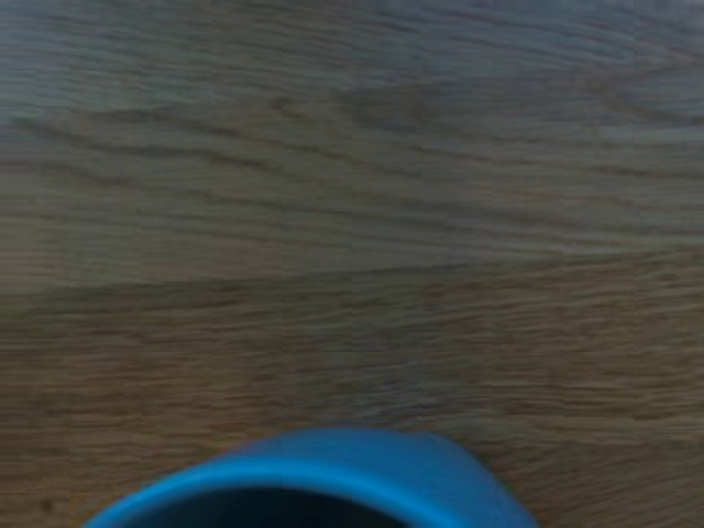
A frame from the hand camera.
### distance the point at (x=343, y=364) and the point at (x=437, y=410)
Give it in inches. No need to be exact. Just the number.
1

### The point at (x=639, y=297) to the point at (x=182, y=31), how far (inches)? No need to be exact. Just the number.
6

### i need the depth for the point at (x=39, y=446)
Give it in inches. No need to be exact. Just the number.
8

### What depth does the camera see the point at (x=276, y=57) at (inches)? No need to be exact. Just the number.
7

